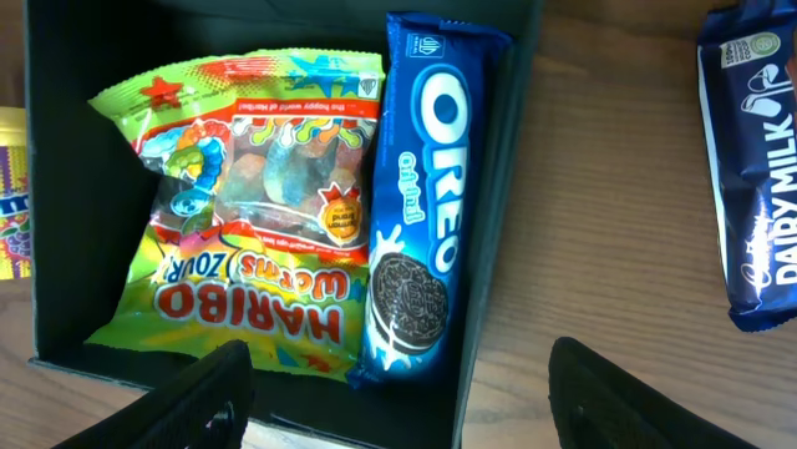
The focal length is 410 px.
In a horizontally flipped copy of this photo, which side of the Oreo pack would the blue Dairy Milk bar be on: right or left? left
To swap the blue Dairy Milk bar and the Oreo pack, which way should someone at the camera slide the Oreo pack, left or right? right
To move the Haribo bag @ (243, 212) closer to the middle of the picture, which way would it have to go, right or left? right
